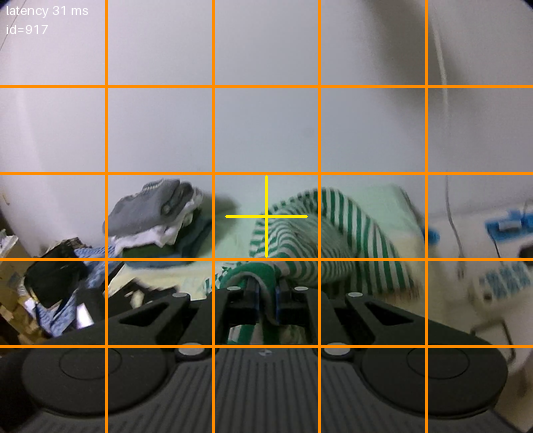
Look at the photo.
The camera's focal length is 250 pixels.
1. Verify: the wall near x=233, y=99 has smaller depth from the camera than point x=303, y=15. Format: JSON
{"value": false}
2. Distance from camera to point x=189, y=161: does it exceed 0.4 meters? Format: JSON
{"value": true}
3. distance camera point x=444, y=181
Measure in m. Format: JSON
{"value_m": 0.525}
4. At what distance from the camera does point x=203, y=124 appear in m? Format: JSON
{"value_m": 0.579}
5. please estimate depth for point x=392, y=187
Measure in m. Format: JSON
{"value_m": 0.554}
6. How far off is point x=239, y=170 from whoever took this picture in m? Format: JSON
{"value_m": 0.639}
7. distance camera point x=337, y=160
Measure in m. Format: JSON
{"value_m": 0.573}
